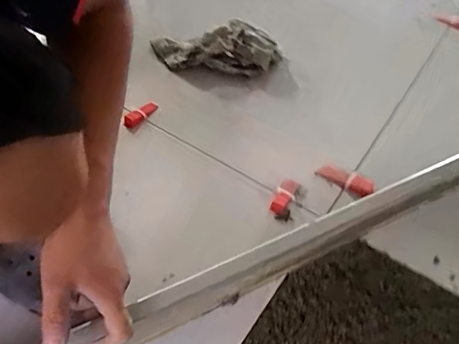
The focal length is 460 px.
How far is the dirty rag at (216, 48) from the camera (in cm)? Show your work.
Edges: (150, 40), (281, 50)
Actual size ≈ 24.7 cm
Size in the image = √((281 − 150)² + (50 − 40)²) = 131 px
Distance = focal length × actual size ÷ size in the image = 460 × 24.7 ÷ 131 = 86.7 cm
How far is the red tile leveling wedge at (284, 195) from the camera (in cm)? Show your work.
Edges: (292, 180), (276, 215)
Actual size ≈ 5.8 cm
Size in the image = √((292 − 276)² + (215 − 180)²) = 38 px
Distance = focal length × actual size ÷ size in the image = 460 × 5.8 ÷ 38 = 70.2 cm
